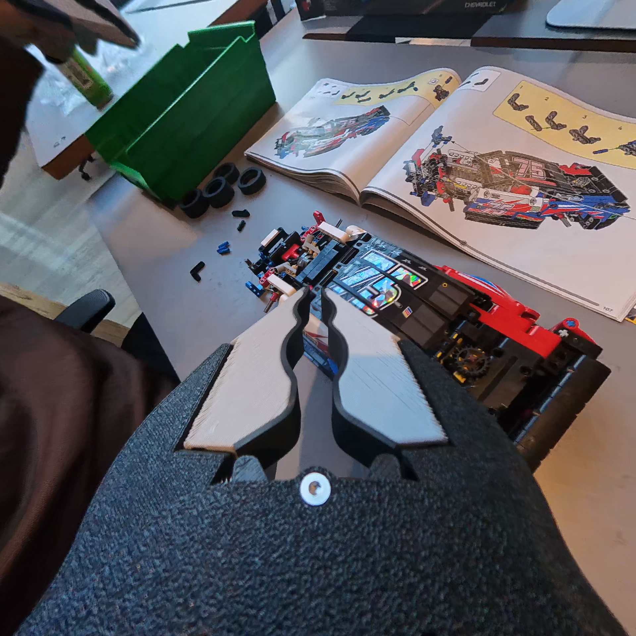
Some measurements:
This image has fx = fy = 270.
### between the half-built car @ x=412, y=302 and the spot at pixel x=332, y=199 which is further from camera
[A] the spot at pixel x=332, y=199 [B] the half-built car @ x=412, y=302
A

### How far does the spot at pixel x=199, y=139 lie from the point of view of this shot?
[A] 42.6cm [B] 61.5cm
A

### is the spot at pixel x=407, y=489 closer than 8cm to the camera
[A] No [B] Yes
B

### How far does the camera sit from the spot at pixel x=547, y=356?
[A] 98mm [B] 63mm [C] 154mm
C

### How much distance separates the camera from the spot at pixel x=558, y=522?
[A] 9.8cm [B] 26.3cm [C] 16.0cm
C

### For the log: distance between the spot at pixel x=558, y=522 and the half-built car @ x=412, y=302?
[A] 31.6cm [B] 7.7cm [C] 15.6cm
C

